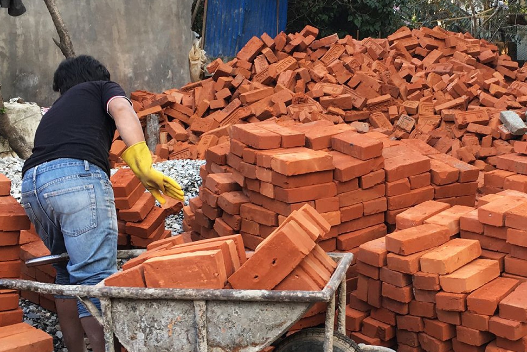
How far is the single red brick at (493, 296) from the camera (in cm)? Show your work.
Opposite edges: (467, 310), (521, 282)
Real size ≈ 36.6 cm
Size in pixels = sqrt((521 - 467)^2 + (310 - 282)^2) = 61 px
Focal length ≈ 710 px
Depth = focal length * real size / size in pixels = 710 * 36.6 / 61 = 426.0 cm
